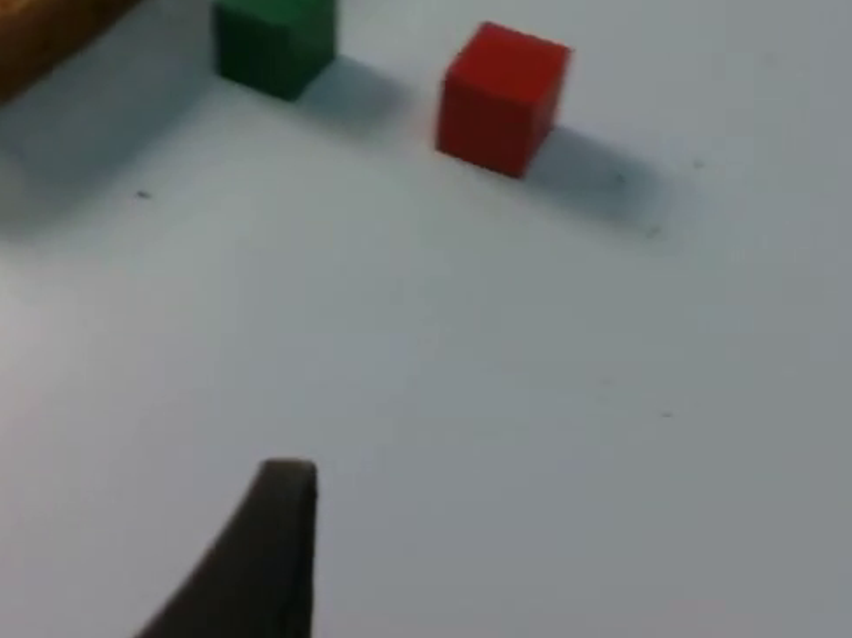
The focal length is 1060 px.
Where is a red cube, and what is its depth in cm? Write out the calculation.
Location: (504, 85)
Opposite edges: (478, 164), (521, 34)
Size in pixels = sqrt((521 - 478)**2 + (164 - 34)**2) = 137 px
True size ~ 6.8 cm
Depth = focal length * true size / size in pixels = 1060 * 6.8 / 137 = 52.6 cm
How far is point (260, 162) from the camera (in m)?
0.551
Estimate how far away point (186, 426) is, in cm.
44.7
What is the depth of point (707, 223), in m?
0.523
